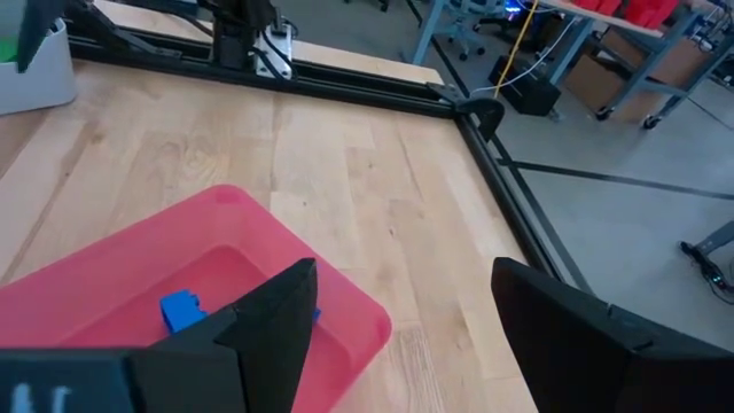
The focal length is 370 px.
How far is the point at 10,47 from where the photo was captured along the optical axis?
0.39m

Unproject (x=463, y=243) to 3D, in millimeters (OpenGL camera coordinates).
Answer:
(110, -40, -431)

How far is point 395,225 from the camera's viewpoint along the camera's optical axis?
422 millimetres

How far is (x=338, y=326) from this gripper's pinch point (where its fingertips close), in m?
0.21

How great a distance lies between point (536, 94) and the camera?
2.78 metres

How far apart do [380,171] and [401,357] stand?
241 mm

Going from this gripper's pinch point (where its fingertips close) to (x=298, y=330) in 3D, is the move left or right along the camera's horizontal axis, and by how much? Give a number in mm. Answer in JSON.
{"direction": "left", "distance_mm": 27}

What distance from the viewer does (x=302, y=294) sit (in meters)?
0.09

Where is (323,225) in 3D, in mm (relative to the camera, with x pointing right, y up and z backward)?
(-47, -17, -393)

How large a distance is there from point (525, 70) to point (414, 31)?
40.93 inches

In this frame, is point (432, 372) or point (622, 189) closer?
point (432, 372)

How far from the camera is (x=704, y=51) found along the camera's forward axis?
9.291 ft

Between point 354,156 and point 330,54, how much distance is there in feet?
0.89

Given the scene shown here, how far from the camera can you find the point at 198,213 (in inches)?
11.67

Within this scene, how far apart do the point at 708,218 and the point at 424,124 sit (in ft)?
9.62

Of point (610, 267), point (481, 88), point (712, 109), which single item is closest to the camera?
point (610, 267)

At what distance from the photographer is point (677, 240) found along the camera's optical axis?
2213 mm

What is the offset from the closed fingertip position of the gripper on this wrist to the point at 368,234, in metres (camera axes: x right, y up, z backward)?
(-0.011, -0.009, -0.292)

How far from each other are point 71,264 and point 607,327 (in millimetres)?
281

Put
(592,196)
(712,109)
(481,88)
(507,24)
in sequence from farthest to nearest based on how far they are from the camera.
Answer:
(712,109)
(507,24)
(481,88)
(592,196)

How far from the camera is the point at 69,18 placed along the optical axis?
436 millimetres

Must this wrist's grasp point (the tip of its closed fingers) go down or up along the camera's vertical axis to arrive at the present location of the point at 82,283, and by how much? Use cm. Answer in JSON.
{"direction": "down", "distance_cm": 3.1}

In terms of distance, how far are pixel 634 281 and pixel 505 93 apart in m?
1.73

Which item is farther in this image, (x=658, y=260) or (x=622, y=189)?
(x=622, y=189)

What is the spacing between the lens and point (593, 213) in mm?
2162

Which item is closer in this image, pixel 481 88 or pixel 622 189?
pixel 622 189

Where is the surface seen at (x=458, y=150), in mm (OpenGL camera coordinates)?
(137, 89, -570)
